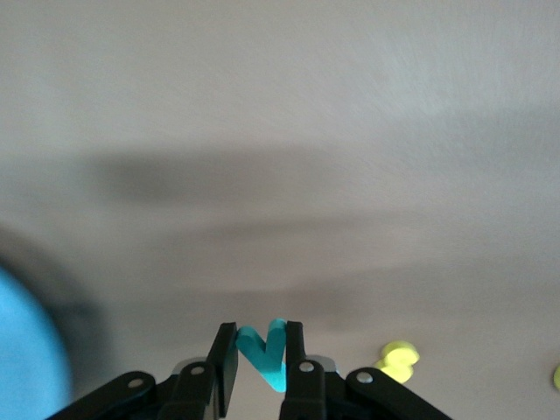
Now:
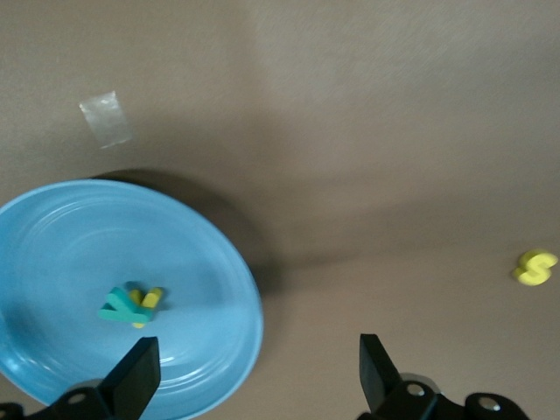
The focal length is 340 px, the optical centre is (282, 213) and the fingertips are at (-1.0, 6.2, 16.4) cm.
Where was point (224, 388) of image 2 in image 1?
out of view
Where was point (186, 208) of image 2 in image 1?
out of view
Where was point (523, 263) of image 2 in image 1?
[384, 355]
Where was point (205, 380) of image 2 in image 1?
out of view
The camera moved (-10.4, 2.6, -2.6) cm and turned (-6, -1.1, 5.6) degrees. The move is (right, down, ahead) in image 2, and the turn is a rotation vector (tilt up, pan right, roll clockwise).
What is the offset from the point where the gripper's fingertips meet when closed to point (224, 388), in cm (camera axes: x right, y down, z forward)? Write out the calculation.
In image 1: out of view, so can't triangulate
Depth ≈ 25.2 cm
Right of the camera ≈ -4.4 cm
Down from the camera ≈ 13.1 cm
Offset = (right, down, depth) - fingertips = (-4.4, 13.1, 25.2) - (-1.0, 6.2, 16.4) = (-3.4, 6.9, 8.8) cm
Would closing now pinch that exact spot? no
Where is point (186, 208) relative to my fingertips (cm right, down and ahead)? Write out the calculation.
In image 1: out of view, so can't triangulate
Depth ≈ 20.3 cm
Right of the camera = (x - centre x) · depth / focal length = (186 - 282) · 20.3 / 340 = -5.7 cm
Down from the camera = (y - centre y) · depth / focal length = (208 - 213) · 20.3 / 340 = -0.3 cm
Offset = (right, down, depth) - fingertips = (-5.7, -0.3, 20.3) - (-1.0, 6.2, 16.4) = (-4.7, -6.5, 3.9) cm
Would closing now pinch that exact spot? no
